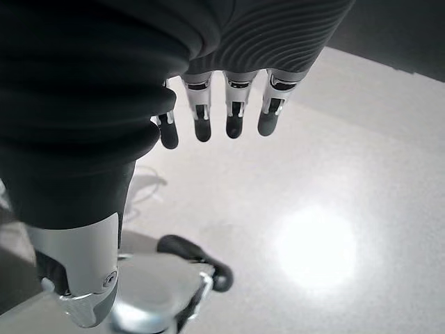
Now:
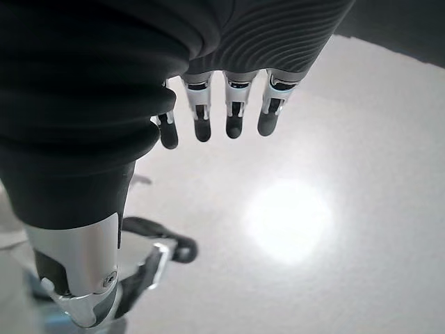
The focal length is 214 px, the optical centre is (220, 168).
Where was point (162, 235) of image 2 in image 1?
[201, 259]
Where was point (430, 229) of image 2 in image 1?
out of view
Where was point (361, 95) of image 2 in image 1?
[423, 136]
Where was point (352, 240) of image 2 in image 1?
[405, 294]
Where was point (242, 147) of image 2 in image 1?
[288, 179]
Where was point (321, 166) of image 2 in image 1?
[374, 208]
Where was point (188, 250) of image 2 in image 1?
[224, 278]
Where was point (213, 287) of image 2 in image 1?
[246, 321]
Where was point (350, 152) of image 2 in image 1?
[409, 196]
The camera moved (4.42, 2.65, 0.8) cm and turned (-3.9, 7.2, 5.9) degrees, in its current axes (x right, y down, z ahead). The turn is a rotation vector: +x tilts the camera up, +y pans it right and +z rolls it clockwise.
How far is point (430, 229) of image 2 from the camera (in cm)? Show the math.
Match in image 1: out of view, so can't triangulate
Estimated depth ≈ 52.1 cm
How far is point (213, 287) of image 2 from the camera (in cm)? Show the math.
Match in image 1: (246, 321)
Lens distortion: small
Corrected for the turn = (246, 321) rotated by (3.9, -7.2, -5.9) degrees = (232, 297)
Shift in x = 232 − 213 = 19 px
Pixels from centre = 232 − 220 = 12 px
Depth = (focal length × move right − pixels from centre × move ahead) / shift = (214 × 4.42 − 12 × 0.8) / 19 = (945.88 − 9.6) / 19 = 936.28 / 19 = 49.3 cm
